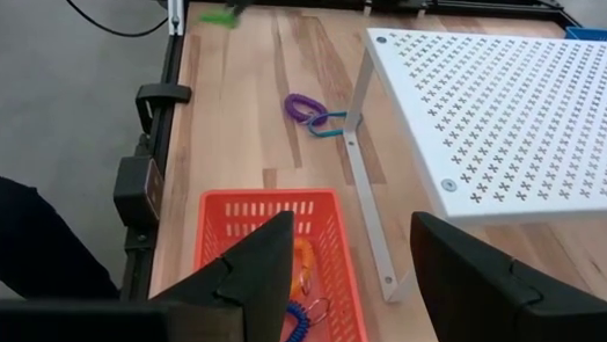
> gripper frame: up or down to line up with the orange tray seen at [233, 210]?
down
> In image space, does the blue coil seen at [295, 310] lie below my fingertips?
yes
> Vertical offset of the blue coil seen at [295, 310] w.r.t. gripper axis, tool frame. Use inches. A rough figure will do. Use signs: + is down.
6
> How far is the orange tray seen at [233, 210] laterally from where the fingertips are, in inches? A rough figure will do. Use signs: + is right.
-3
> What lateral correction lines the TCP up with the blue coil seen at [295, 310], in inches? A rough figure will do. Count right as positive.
-1
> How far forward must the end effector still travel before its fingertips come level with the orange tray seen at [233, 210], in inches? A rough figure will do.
7
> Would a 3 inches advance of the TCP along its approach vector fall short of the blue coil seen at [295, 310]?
yes
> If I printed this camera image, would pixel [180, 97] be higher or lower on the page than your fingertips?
higher
